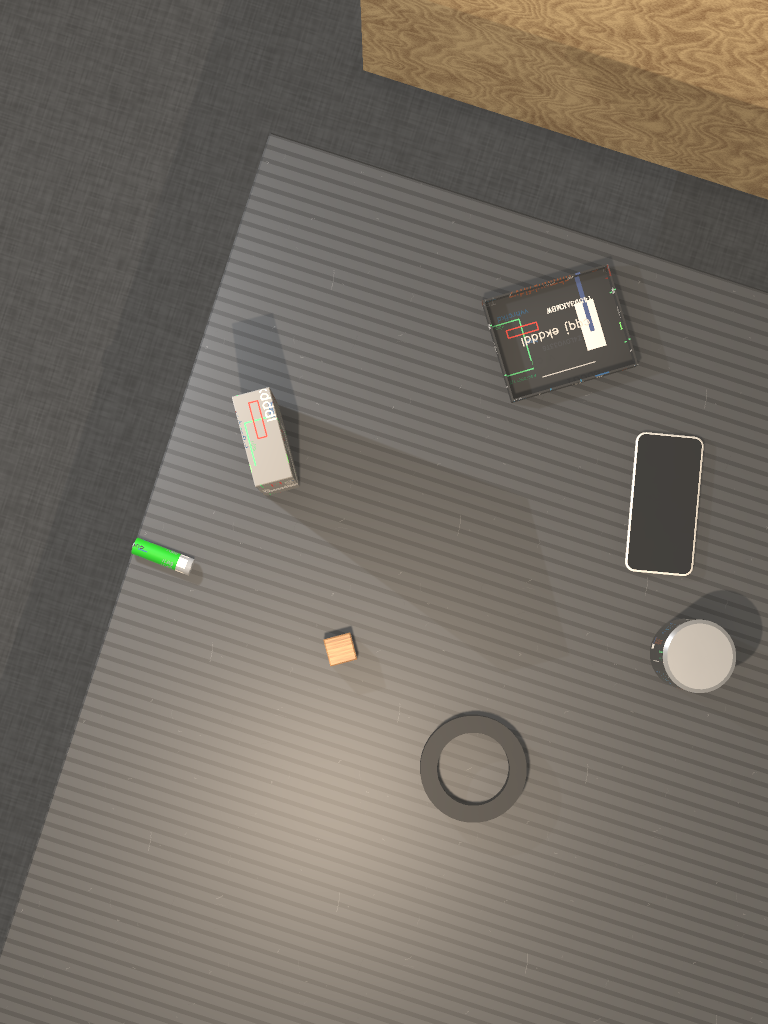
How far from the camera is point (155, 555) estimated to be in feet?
7.115

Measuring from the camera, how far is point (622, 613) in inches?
85.99

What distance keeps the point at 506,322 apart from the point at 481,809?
515 millimetres

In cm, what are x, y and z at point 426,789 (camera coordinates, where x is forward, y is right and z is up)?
(215.2, 4.4, -29.0)

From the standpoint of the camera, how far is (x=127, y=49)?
3162 mm

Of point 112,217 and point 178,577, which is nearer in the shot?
point 178,577

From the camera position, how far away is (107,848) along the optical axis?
2.173 metres

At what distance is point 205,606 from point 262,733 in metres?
0.147

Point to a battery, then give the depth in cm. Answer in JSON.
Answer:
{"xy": [162, 556], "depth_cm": 216.9}

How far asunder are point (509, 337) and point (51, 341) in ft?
3.762

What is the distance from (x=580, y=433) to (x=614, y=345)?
3.95 inches

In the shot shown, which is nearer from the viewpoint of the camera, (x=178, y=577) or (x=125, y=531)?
(x=178, y=577)

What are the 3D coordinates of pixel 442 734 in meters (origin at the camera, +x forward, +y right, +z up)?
(2.155, 0.061, -0.232)

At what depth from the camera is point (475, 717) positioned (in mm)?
2155

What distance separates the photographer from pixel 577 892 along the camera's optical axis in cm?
217.1

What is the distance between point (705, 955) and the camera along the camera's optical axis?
2.168 metres

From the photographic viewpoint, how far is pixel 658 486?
218.2 cm

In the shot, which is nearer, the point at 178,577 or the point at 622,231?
the point at 178,577

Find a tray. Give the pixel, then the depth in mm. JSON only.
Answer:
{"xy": [559, 333], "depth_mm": 2194}
